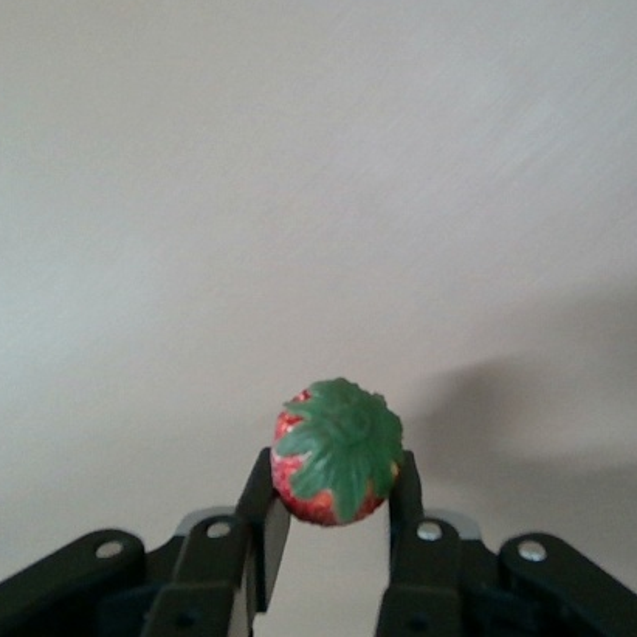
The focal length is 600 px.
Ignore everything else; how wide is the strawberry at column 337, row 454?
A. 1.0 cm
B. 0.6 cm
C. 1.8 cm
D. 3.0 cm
D
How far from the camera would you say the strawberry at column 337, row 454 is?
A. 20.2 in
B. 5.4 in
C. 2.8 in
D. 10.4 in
B
